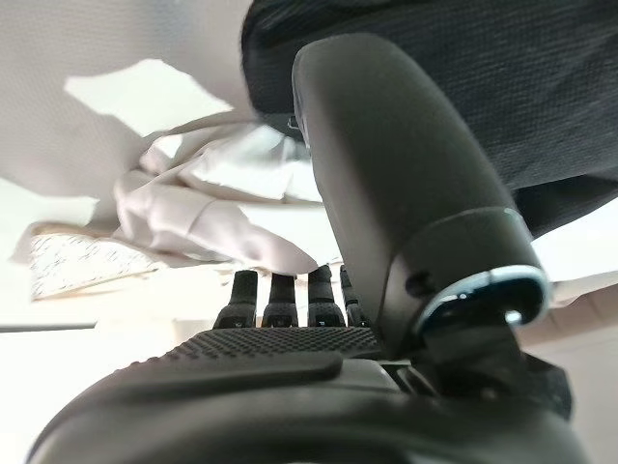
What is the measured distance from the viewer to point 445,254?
0.053 meters

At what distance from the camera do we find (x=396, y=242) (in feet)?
0.184

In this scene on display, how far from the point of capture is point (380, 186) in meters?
0.061

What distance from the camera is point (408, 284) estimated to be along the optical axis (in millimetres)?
54

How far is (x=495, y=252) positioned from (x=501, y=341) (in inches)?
0.64

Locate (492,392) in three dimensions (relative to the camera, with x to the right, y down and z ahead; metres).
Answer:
(0.031, 0.028, 0.049)

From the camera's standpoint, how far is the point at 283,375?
0.054m

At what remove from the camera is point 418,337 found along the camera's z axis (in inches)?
2.23

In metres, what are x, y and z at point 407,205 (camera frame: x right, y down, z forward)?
(0.020, -0.004, 0.058)

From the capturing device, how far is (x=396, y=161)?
0.062 m

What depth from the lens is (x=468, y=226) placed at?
0.054 metres

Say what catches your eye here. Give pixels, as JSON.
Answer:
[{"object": "black cloth", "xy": [435, 77]}, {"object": "cream cloth", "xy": [194, 212]}]
